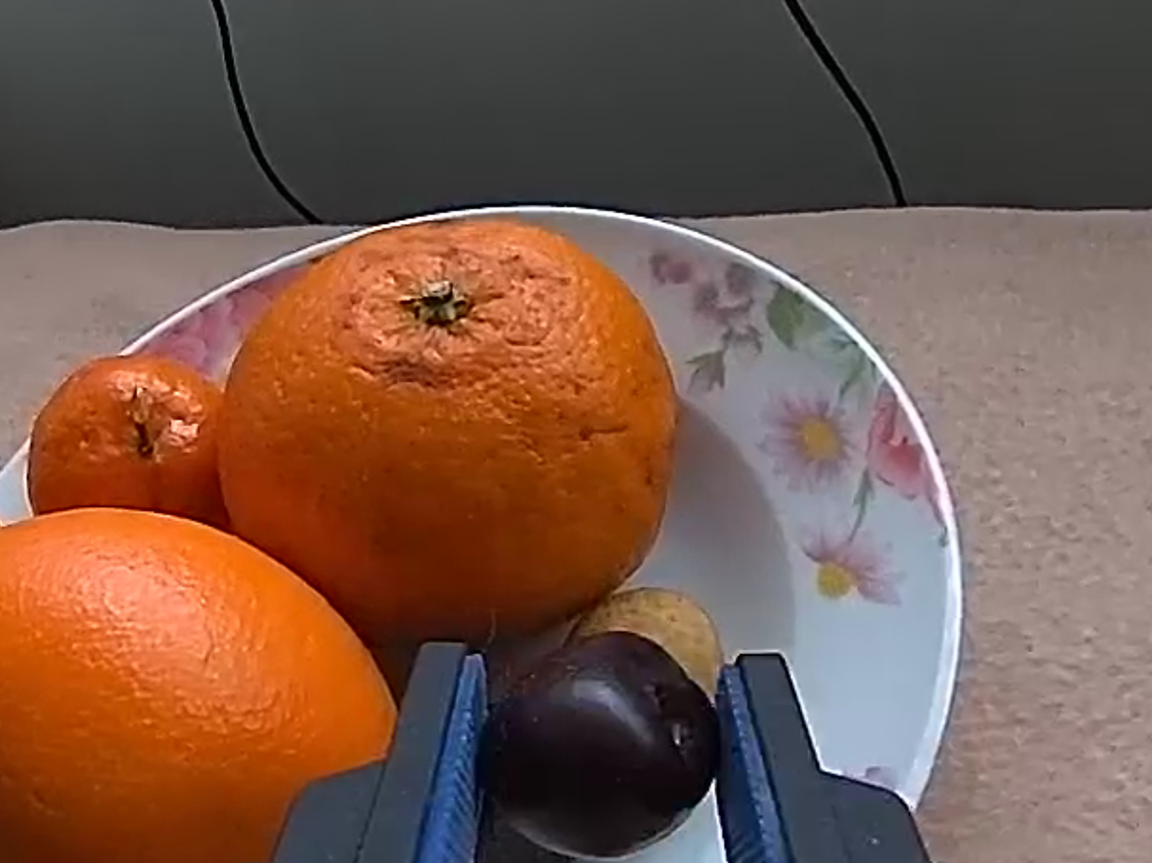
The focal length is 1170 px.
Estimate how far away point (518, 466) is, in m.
0.160
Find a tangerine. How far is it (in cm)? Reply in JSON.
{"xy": [447, 419], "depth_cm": 15.9}
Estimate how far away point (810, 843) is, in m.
0.088
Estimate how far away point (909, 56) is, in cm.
36.3
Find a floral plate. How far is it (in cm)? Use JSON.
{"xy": [806, 514], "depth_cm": 17.7}
